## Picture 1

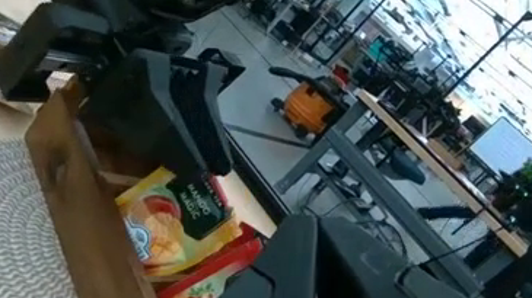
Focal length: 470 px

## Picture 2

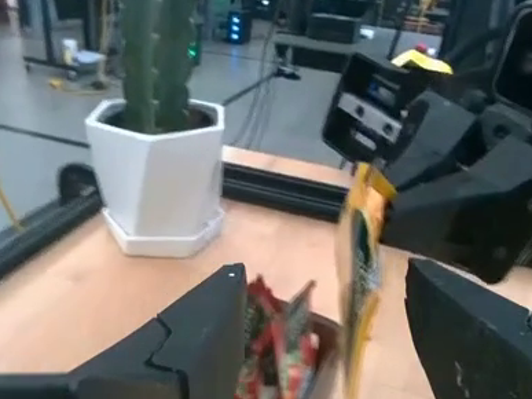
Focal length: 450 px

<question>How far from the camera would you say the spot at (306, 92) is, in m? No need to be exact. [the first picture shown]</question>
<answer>3.9 metres</answer>
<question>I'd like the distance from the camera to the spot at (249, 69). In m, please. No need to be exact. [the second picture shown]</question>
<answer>4.9 metres</answer>
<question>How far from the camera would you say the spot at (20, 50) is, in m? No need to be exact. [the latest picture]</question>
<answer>4.9 metres</answer>
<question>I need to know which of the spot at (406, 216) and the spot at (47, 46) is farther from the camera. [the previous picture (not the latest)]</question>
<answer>The spot at (406, 216)</answer>
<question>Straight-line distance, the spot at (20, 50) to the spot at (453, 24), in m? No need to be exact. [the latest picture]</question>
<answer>5.5 metres</answer>
